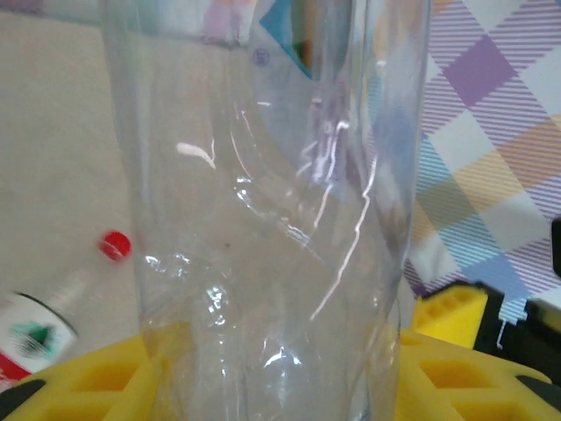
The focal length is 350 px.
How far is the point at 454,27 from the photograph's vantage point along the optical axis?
618 millimetres

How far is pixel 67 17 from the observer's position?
51.4cm

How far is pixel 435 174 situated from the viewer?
0.695m

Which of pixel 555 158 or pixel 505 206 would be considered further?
pixel 505 206

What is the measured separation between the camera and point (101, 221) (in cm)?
39.5

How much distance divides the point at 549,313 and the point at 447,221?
52.5 centimetres

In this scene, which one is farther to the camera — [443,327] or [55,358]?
[55,358]

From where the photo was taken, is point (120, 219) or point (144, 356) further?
point (120, 219)

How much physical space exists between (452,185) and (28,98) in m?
0.706

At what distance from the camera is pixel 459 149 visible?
0.654 meters

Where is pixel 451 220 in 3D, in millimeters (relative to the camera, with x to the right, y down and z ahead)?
(356, 18, 691)

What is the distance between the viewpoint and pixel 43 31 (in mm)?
470

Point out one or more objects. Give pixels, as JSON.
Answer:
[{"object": "transparent wall", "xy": [264, 220]}]

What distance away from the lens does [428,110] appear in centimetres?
67.8

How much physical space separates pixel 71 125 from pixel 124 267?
0.196 metres

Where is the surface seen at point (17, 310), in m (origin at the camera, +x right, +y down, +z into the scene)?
(-0.199, 0.077, 0.263)

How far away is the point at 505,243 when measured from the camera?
0.635m

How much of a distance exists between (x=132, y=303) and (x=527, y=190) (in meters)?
0.650
